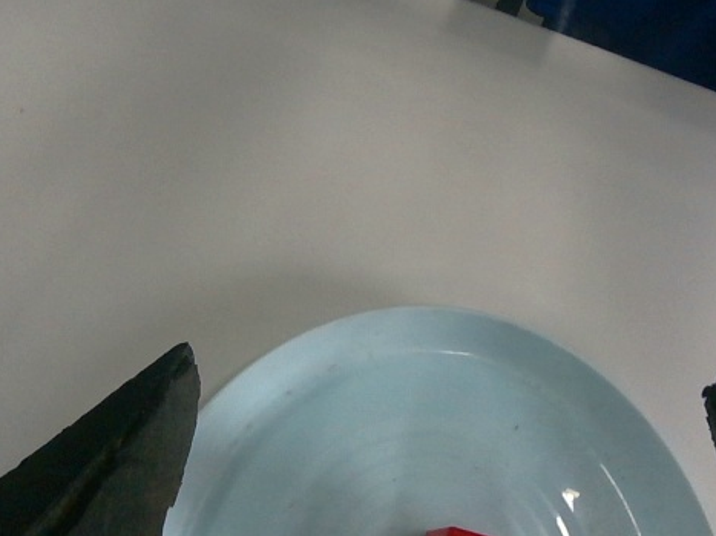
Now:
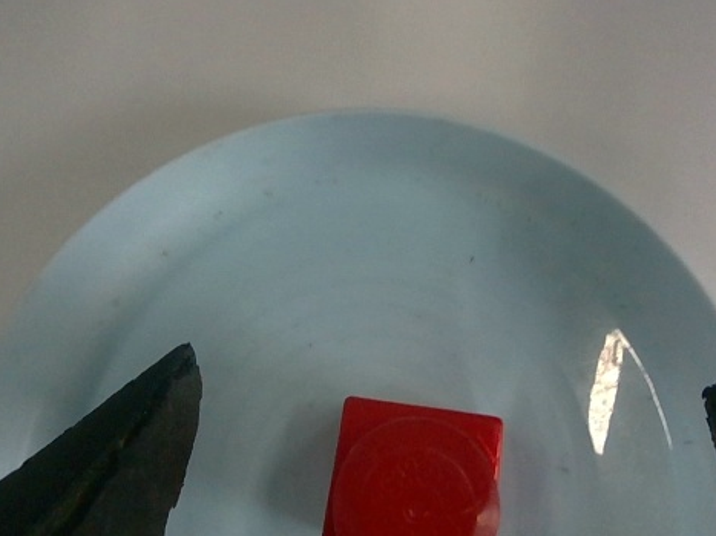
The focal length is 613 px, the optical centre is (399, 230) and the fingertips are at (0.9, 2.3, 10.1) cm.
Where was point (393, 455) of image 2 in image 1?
out of view
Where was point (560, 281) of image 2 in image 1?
[580, 453]
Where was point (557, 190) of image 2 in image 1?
[584, 385]
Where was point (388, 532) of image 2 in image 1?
out of view
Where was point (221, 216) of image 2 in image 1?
[334, 369]
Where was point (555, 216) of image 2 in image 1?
[580, 403]
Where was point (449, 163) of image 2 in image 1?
[508, 353]
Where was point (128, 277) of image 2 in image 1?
[260, 408]
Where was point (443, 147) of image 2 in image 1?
[506, 342]
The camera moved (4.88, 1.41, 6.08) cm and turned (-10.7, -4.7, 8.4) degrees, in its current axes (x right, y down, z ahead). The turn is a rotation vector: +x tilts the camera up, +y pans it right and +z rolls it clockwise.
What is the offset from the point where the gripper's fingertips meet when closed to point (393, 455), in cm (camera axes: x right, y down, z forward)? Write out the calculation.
Same point in image 1: out of view, so can't triangulate
Depth by eye ≈ 10.0 cm
Right of the camera = (x - centre x) * depth / focal length = (393 - 399) * 10.0 / 613 = -0.1 cm
Down from the camera = (y - centre y) * depth / focal length = (455 - 230) * 10.0 / 613 = 3.7 cm
Offset = (right, down, depth) - fingertips = (-0.1, 3.7, 10.0) - (0.9, 2.3, 10.1) = (-1.0, 1.4, -0.1) cm
Would the fingertips close on that exact spot? maybe
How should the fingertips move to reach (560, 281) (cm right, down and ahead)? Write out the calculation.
Same point in image 1: (580, 453)
Lens distortion: small
Without the rotation = (580, 453) rotated by (10.7, 4.7, -8.4) degrees = (649, 304)
Shift in x = 649 - 560 = 89 px
Pixels from centre = 649 - 399 = 250 px
Depth = (focal length * move right - pixels from centre * move ahead) / shift = (613 * 4.88 - 250 * 6.08) / 89 = (2991.44 - 1520) / 89 = 1471.44 / 89 = 16.5 cm
Right of the camera = (x - centre x) * depth / focal length = (560 - 399) * 16.5 / 613 = 4.3 cm
Down from the camera = (y - centre y) * depth / focal length = (281 - 230) * 16.5 / 613 = 1.4 cm
Offset = (right, down, depth) - fingertips = (4.3, 1.4, 16.5) - (0.9, 2.3, 10.1) = (3.4, -0.9, 6.4) cm
Would the fingertips close on that exact spot? no
